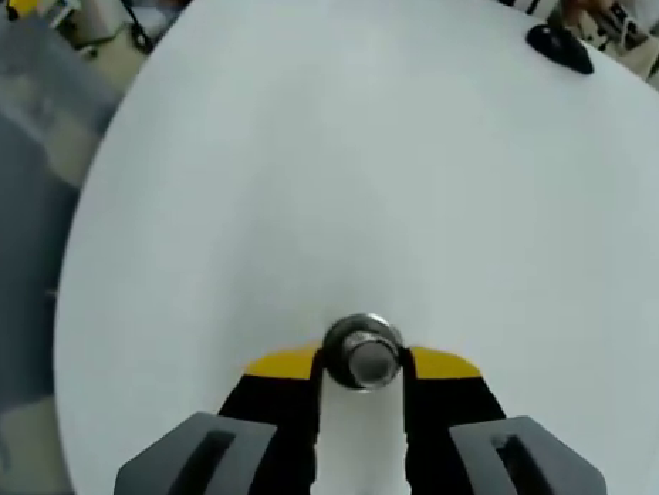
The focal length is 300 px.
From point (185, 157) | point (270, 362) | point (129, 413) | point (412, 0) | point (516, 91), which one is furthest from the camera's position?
point (412, 0)

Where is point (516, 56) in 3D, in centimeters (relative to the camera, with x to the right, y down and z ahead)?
(19.7, -20.0, 22.7)

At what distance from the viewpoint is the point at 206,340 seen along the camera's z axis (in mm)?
156

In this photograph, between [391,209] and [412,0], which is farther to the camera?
[412,0]

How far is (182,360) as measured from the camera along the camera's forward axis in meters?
0.152

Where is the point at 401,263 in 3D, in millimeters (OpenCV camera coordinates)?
(41, 10, 169)

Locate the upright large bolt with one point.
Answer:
[361, 354]

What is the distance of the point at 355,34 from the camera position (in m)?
0.222

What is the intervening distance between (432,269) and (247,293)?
0.348ft

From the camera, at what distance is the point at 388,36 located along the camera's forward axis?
0.223m

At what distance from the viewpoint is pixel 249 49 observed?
0.708 feet

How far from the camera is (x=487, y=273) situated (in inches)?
6.60

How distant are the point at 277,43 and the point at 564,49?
32.8cm

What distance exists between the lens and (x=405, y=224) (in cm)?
17.5

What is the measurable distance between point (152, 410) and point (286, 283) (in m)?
0.121

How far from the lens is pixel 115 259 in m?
0.166

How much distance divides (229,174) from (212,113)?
0.058 meters

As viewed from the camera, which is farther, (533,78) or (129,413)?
(533,78)
